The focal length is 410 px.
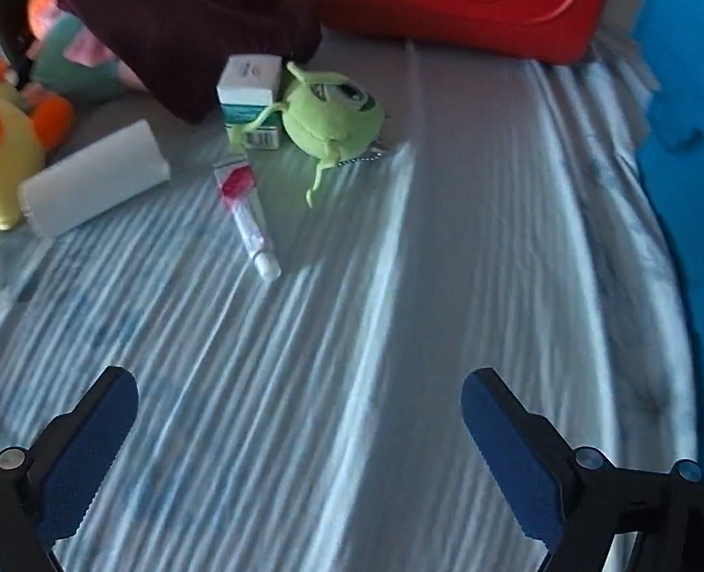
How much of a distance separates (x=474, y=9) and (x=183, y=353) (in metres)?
0.348

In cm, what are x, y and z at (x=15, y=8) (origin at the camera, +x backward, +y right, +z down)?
(-28.8, -40.3, -33.8)

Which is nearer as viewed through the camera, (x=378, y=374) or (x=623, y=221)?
(x=378, y=374)

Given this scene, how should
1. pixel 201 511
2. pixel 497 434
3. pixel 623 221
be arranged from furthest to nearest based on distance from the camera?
pixel 623 221
pixel 201 511
pixel 497 434

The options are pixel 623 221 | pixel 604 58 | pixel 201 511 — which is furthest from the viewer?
pixel 604 58

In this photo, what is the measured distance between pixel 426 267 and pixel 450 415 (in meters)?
0.086

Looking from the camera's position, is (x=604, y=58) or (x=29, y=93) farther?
(x=604, y=58)

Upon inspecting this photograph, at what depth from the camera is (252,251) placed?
0.747 feet

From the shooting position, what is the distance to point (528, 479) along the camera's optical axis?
0.255 ft

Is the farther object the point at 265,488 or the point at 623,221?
the point at 623,221

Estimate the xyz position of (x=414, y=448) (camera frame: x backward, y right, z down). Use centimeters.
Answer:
(-19.8, 3.3, 8.2)

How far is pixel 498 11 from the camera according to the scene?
0.285 meters

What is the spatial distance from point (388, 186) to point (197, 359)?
0.159 meters

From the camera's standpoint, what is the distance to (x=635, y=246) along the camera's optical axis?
0.245m

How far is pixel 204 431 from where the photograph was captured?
0.636 ft

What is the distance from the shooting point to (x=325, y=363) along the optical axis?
21.4cm

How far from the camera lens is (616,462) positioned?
7.43 inches

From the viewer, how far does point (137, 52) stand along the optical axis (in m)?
0.225

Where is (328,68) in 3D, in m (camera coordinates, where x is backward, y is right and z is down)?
(-0.315, -0.016, -0.184)

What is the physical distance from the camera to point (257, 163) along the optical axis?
0.878 ft

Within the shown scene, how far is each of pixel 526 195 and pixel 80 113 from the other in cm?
37.2

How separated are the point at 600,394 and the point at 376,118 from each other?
0.220 metres

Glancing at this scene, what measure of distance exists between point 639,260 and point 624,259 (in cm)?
1.4
